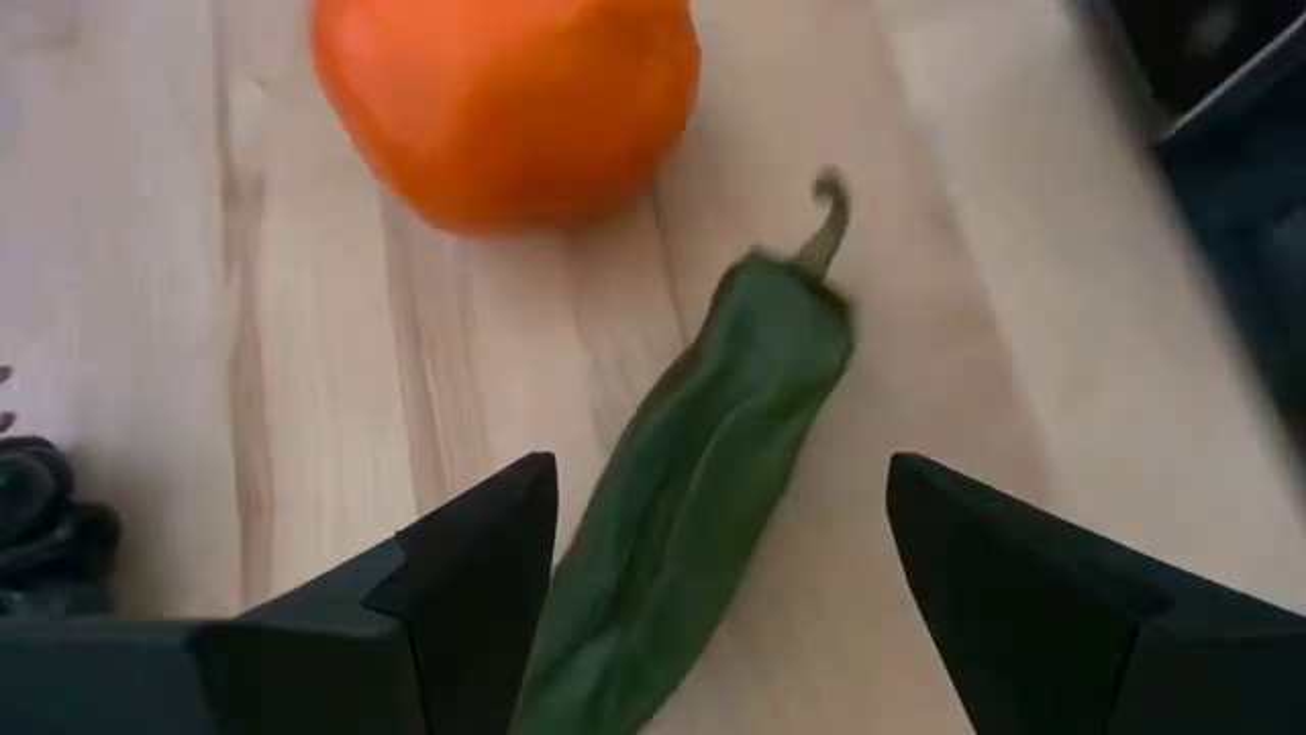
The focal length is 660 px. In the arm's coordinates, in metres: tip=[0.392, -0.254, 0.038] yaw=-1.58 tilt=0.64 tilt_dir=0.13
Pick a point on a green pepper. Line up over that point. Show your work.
Green pepper: pixel (694, 491)
Where the gripper would land: (721, 498)
Offset right in the image ≈ -0.005 m
Offset up in the image ≈ 0.002 m
Image right, in the arm's axes = (cos(yaw), sin(yaw)) = (cos(-1.58), sin(-1.58)) = (-0.009, -1.000)
Image up, in the arm's axes = (-sin(yaw), cos(yaw)) = (1.000, -0.009)
Move = offset right * image right + offset up * image up = -0.005 * (-0.009, -1.000) + 0.002 * (1.000, -0.009) = (0.002, 0.005) m
Target = tip + move = (0.392, -0.254) + (0.002, 0.005) = (0.394, -0.249) m
Distance to move = sqrt(0.002^2 + 0.005^2) = 0.005 m
Lined up before the move (within 0.02 m)? 0.005 < 0.02, so yes
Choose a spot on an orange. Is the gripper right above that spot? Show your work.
Orange: pixel (507, 103)
Where the gripper would land: (721, 498)
Offset right in the image ≈ -0.036 m
Offset up in the image ≈ 0.065 m
Image right, in the arm's axes = (cos(yaw), sin(yaw)) = (cos(-1.58), sin(-1.58)) = (-0.009, -1.000)
Image up, in the arm's axes = (-sin(yaw), cos(yaw)) = (1.000, -0.009)
Move = offset right * image right + offset up * image up = -0.036 * (-0.009, -1.000) + 0.065 * (1.000, -0.009) = (0.065, 0.035) m
Target = tip + move = (0.392, -0.254) + (0.065, 0.035) = (0.457, -0.219) m
Distance to move = sqrt(0.065^2 + 0.035^2) = 0.074 m
Lined up (within 0.02 m)? 0.074 >= 0.02, so no
